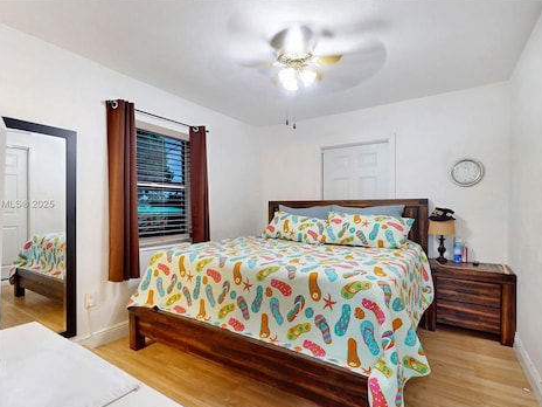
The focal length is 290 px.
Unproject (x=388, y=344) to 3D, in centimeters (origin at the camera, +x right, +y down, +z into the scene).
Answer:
(57, 68, 138)

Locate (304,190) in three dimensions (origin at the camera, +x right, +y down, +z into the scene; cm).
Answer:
(45, -18, 389)

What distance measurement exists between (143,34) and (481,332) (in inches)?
141

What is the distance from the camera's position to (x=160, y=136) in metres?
3.10

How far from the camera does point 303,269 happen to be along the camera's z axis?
5.77ft

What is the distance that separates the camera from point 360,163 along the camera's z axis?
3.53 meters

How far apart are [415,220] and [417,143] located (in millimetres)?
845

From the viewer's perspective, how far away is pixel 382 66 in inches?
94.3

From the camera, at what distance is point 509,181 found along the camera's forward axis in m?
2.62

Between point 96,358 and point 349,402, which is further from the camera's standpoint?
point 349,402

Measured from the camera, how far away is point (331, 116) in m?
3.68

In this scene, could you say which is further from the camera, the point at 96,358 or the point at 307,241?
the point at 307,241

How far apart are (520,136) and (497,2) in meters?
1.05

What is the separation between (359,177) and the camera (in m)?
3.54

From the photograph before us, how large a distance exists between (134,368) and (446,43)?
3.22 metres

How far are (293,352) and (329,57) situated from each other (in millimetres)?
2016

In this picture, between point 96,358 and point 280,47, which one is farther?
point 280,47

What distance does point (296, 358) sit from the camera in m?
1.60

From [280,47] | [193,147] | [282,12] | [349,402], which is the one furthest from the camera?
[193,147]

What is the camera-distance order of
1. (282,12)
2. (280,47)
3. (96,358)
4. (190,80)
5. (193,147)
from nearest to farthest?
(96,358), (282,12), (280,47), (190,80), (193,147)

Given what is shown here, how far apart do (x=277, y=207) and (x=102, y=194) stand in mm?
2087

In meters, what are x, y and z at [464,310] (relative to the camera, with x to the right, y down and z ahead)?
(1.70, 0.94, 2.50)

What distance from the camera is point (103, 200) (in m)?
2.49
